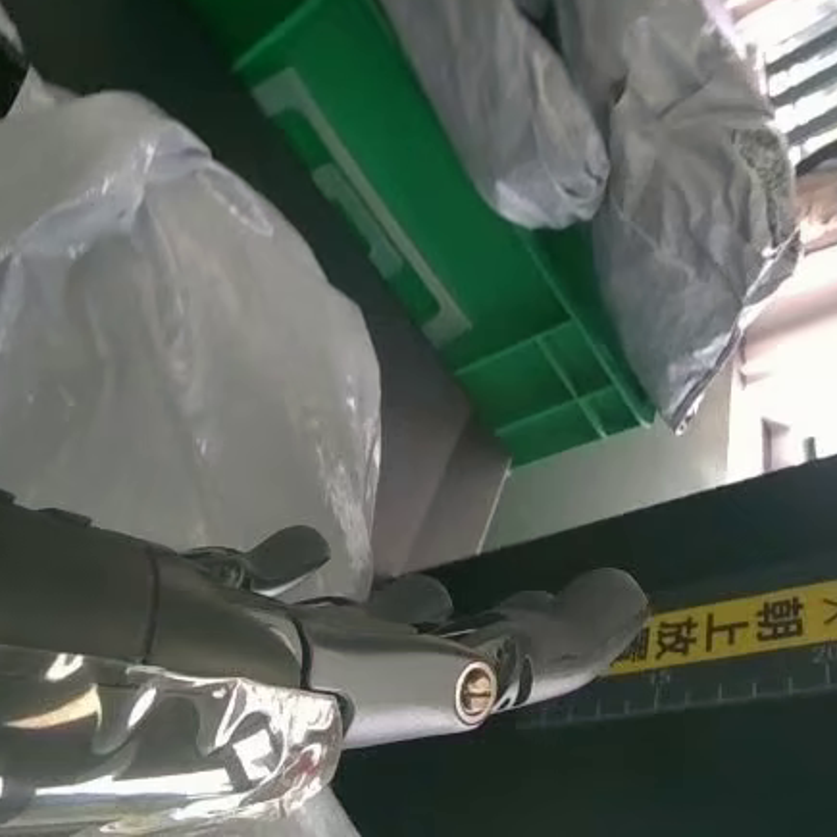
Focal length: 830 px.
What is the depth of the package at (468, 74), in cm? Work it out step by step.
Real span ~ 5.8 cm
Endpoints: (426, 92), (545, 42)
Span in the image = sqrt((545 - 426)**2 + (92 - 42)**2) = 129 px
Depth = focal length * real span / span in the image = 830 * 5.8 / 129 = 37.3 cm
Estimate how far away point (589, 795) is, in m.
0.223
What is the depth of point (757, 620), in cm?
23.5
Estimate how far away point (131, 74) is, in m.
0.363
